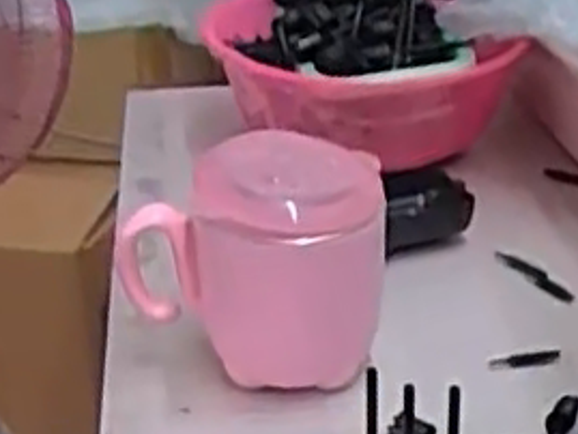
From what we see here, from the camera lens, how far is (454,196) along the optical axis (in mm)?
677

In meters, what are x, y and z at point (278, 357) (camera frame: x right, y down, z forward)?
(-0.005, 0.060, 0.551)

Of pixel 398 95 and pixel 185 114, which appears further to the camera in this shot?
pixel 185 114

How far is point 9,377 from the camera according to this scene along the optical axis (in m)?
1.615

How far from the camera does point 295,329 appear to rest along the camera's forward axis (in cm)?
54.1

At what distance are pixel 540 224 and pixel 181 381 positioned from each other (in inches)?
9.39

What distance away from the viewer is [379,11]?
72.9 centimetres

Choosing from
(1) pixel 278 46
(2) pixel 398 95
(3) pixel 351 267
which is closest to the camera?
(3) pixel 351 267

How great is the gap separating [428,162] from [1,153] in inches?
24.67

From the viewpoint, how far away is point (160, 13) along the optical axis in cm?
162.8

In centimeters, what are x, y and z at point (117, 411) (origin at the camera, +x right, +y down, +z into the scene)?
(-7.4, 8.4, 55.6)

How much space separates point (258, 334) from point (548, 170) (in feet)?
0.866

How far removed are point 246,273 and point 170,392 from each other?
0.068 meters

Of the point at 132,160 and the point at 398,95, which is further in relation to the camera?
the point at 132,160

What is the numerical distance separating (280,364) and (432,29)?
26.9cm

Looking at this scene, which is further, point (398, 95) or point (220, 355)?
point (398, 95)

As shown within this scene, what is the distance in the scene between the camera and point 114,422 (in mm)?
551

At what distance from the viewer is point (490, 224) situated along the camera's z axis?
2.208ft

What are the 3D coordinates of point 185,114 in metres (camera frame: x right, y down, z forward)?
(-0.064, -0.064, 0.810)

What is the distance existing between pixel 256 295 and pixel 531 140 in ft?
1.015

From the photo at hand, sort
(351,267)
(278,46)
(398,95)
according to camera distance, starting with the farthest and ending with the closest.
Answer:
(278,46) > (398,95) > (351,267)

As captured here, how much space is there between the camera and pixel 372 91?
27.02 inches

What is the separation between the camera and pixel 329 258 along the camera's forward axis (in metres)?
0.519
